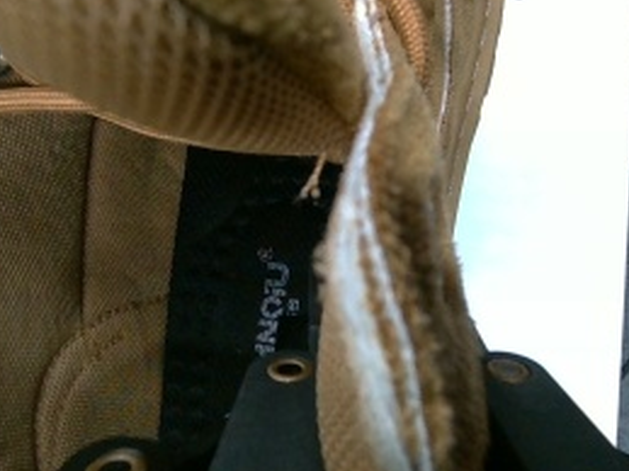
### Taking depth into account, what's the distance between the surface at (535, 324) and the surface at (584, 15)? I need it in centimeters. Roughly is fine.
19 cm

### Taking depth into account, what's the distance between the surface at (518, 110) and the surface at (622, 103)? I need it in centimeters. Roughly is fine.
6 cm

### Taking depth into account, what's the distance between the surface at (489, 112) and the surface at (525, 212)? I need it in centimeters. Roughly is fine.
7 cm

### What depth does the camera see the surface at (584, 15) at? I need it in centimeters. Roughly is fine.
About 33 cm from the camera.

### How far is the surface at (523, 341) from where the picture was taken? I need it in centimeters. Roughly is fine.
It's roughly 32 cm from the lens.

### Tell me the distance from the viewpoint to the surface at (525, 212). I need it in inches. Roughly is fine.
It's roughly 13 in from the lens.

